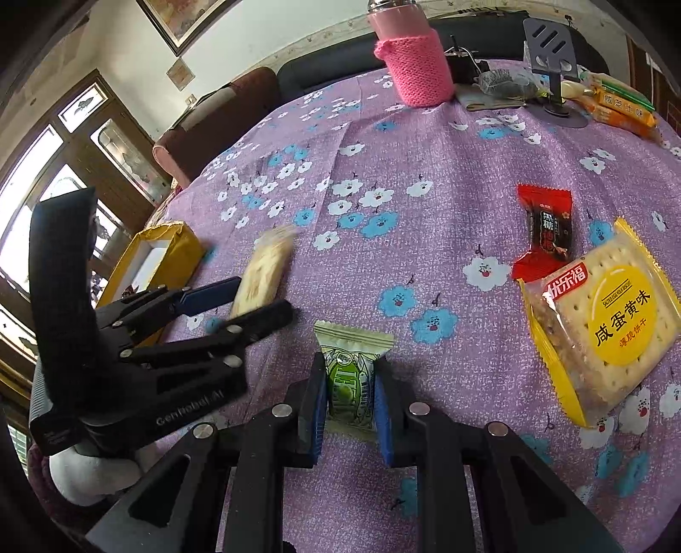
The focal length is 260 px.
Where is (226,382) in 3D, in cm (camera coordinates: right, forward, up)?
(-5.0, 9.6, -3.7)

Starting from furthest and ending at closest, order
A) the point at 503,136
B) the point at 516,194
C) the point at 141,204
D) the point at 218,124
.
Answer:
the point at 141,204, the point at 218,124, the point at 503,136, the point at 516,194

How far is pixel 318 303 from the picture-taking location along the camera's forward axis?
16.4 cm

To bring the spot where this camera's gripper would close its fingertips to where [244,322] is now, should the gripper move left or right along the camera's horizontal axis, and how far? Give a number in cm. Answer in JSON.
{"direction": "left", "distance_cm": 5.8}

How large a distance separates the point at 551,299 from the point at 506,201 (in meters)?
0.086

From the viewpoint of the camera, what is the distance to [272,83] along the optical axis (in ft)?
4.317

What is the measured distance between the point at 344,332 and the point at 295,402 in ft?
0.123

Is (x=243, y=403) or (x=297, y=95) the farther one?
(x=297, y=95)

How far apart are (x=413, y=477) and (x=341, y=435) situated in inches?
1.60

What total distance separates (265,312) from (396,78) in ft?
1.036

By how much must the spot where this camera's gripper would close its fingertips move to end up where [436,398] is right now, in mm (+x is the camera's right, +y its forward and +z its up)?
(40, -22, -12)

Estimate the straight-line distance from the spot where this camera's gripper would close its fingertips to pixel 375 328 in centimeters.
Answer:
2.4

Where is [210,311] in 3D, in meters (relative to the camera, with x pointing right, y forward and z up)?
(-0.120, 0.207, -0.016)

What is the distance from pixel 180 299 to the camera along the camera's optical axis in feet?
0.526

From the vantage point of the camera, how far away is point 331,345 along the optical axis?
10.8 centimetres

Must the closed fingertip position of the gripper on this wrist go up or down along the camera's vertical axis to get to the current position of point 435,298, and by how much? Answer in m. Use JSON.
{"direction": "up", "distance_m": 0.034}

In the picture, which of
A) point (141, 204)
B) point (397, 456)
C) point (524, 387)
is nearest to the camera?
point (397, 456)

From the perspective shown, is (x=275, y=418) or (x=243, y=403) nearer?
(x=275, y=418)

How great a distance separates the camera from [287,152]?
0.292m

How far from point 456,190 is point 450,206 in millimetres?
17

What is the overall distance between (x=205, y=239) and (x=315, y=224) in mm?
169

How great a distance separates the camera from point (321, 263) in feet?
0.590

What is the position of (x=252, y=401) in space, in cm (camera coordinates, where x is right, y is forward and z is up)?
(-5.9, 14.5, -6.7)

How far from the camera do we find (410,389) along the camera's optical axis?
0.290 ft

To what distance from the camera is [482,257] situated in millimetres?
132

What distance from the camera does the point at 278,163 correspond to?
0.293 m

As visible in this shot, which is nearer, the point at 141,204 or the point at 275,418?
the point at 275,418
